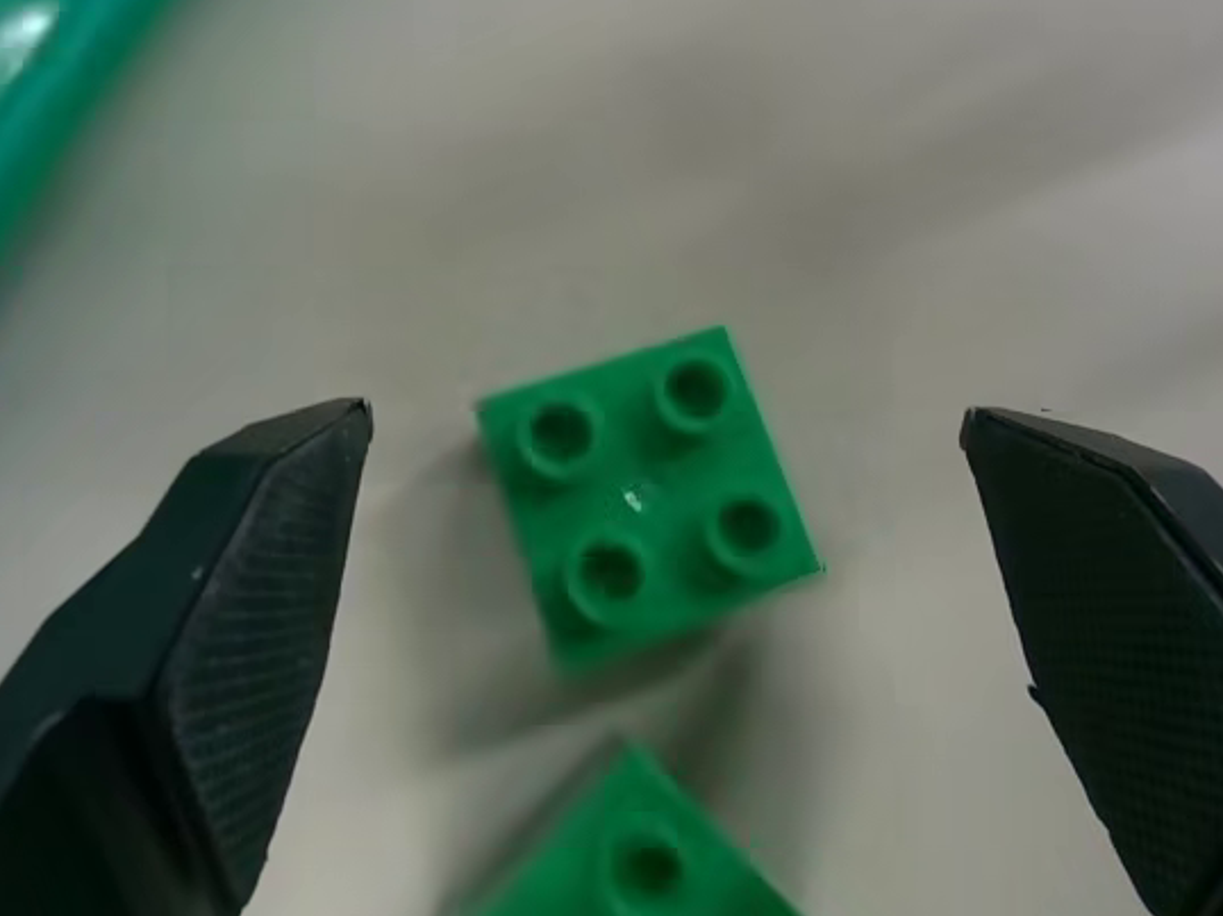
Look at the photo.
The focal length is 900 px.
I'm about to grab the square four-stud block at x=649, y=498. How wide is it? Close to 3.2 centimeters.
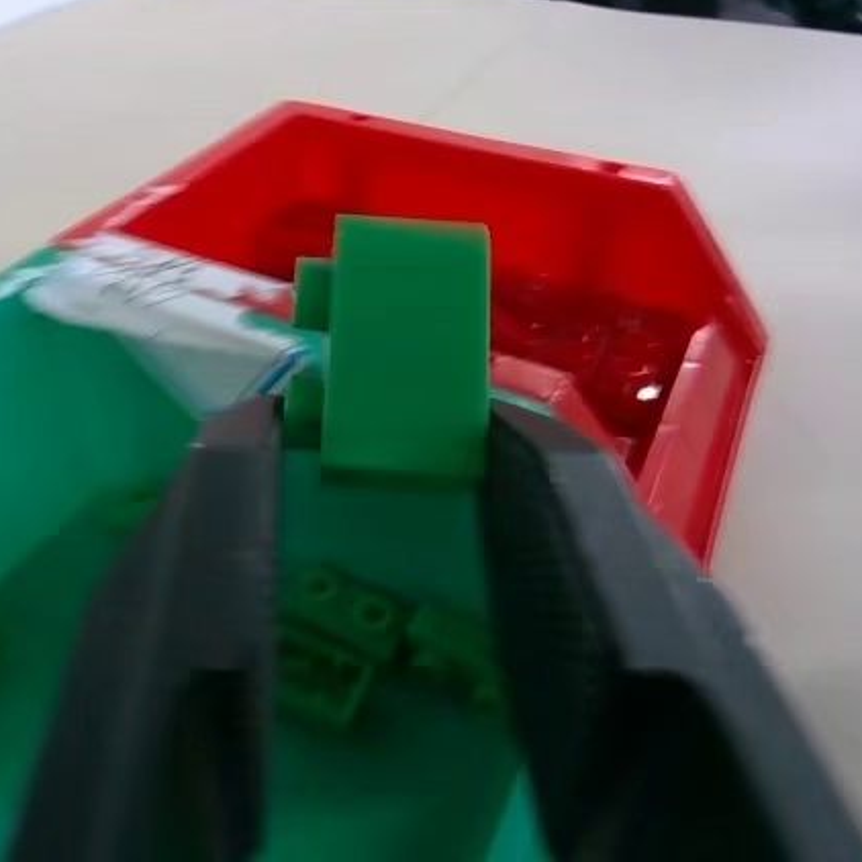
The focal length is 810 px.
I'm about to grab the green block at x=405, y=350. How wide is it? Close to 1.9 centimeters.
